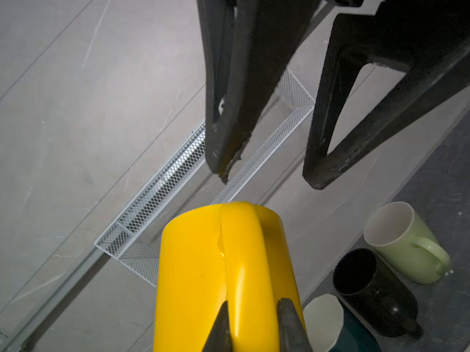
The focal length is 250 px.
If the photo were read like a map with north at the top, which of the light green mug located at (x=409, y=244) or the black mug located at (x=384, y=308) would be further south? the black mug
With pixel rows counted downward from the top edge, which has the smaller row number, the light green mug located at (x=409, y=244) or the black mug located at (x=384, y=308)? the light green mug
